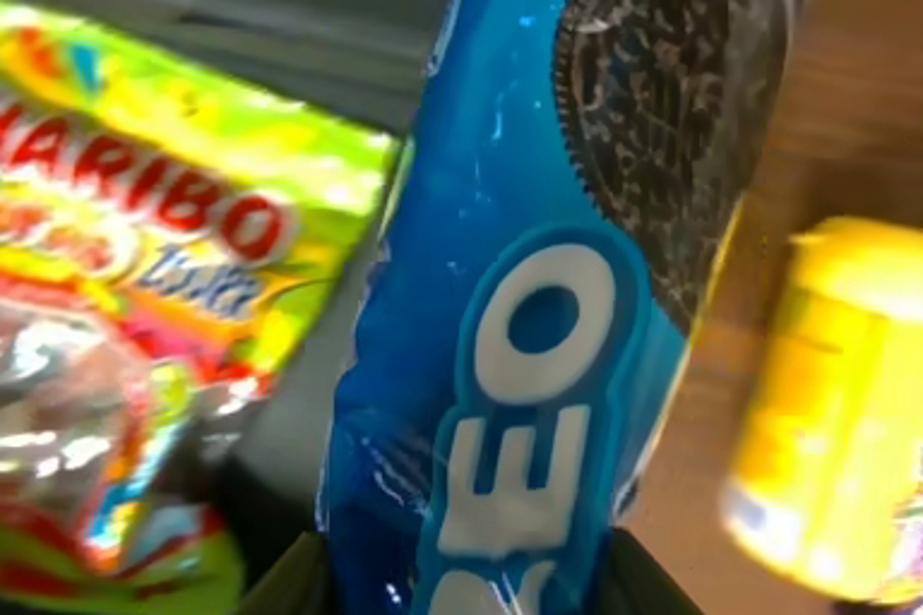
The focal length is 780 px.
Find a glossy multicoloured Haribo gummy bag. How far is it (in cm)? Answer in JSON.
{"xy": [147, 210], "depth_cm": 23.1}
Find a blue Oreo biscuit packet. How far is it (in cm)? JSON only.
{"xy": [606, 66], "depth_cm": 7.0}
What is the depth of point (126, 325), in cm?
23.5
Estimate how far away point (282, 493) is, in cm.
26.1
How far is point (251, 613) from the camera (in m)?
0.07
